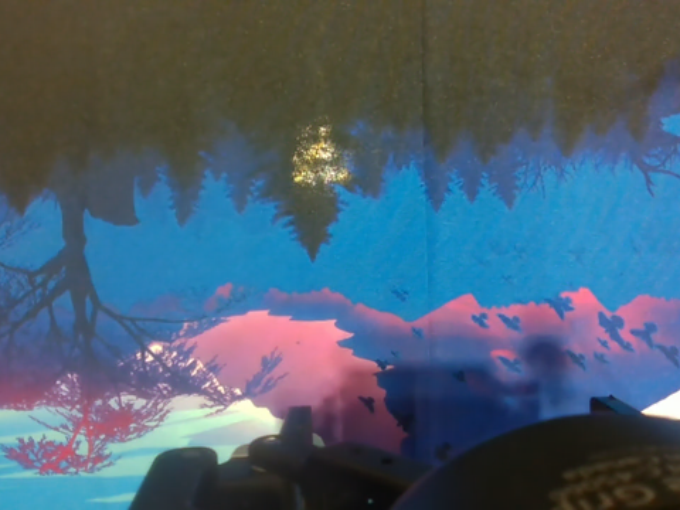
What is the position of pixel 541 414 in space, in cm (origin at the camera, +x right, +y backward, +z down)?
(13.5, -42.9, 10.7)

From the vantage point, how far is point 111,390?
1.410 ft

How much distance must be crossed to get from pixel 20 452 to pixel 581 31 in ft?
1.527

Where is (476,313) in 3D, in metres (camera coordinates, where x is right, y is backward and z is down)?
(0.091, -0.427, 0.039)

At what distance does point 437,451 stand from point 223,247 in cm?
19.8

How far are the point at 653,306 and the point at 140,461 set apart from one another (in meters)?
0.357

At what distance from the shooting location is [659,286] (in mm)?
427

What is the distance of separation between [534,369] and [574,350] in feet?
0.095

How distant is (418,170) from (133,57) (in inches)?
7.98

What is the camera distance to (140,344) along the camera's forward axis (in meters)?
0.429

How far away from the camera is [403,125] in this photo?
1.396 ft

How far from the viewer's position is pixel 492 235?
42.7 centimetres

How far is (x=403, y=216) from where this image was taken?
0.426 meters

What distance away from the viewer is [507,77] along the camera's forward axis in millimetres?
424

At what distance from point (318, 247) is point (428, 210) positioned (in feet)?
0.255

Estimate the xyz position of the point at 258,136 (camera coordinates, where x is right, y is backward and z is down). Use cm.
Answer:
(-5.4, -42.6, -7.9)

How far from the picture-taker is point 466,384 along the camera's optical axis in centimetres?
42.8

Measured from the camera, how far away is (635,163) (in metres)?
0.425
